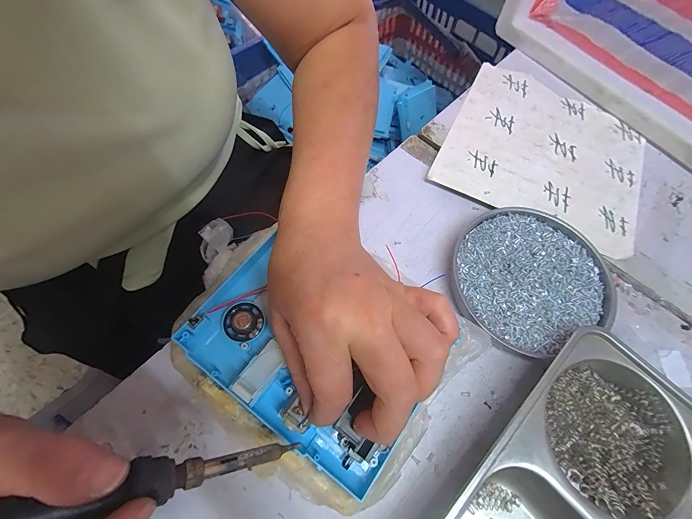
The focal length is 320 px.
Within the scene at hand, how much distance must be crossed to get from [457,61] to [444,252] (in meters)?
1.04

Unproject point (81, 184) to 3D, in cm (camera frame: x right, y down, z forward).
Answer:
(-15.7, -4.4, 19.2)

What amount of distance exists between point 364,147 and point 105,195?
0.18 m

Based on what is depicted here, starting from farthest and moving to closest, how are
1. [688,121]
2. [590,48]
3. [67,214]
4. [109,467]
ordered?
[590,48]
[688,121]
[67,214]
[109,467]

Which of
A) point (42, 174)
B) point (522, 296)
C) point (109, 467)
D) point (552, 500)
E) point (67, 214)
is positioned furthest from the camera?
point (522, 296)

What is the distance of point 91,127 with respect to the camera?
0.18 m

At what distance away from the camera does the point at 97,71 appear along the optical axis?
0.17 m

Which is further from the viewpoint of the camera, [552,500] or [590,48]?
[590,48]

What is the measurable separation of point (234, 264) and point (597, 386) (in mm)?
295

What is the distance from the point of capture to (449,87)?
1.15 m

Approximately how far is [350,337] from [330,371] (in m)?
0.02

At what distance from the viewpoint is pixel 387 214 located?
0.33 metres

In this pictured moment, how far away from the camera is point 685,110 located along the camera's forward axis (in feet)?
1.23

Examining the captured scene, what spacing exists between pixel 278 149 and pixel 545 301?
356mm

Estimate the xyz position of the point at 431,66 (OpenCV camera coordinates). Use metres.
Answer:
(0.309, -0.695, 1.158)

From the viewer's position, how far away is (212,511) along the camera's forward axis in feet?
0.72

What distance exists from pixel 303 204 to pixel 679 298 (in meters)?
0.35

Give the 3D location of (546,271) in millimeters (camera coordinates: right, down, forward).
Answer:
(182, 10, 291)

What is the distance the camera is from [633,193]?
0.35m

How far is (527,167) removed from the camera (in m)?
0.35

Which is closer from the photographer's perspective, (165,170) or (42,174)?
(42,174)

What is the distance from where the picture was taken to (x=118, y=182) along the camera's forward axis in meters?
0.21
